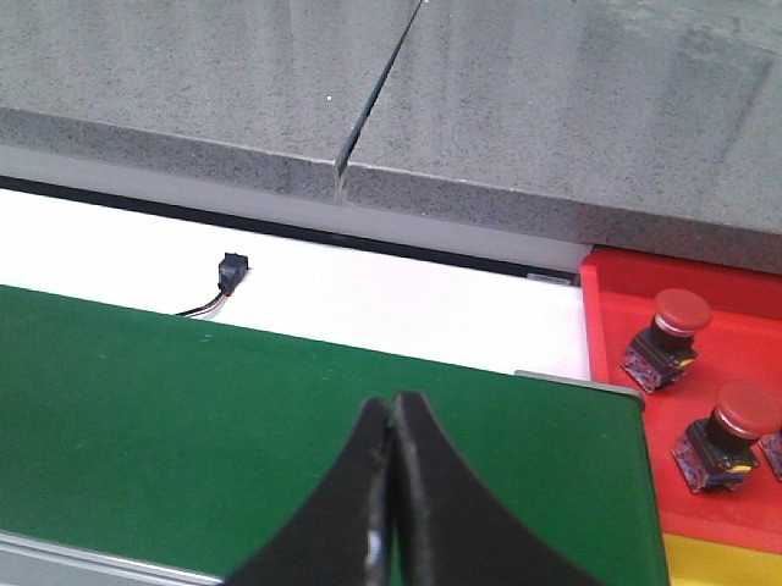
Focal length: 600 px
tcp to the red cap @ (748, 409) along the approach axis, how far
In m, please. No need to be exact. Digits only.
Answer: 0.21
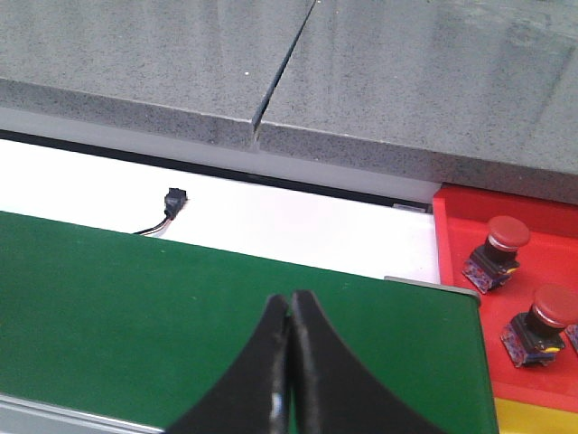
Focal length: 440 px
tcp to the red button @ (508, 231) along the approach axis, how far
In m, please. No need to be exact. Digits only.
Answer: 0.28
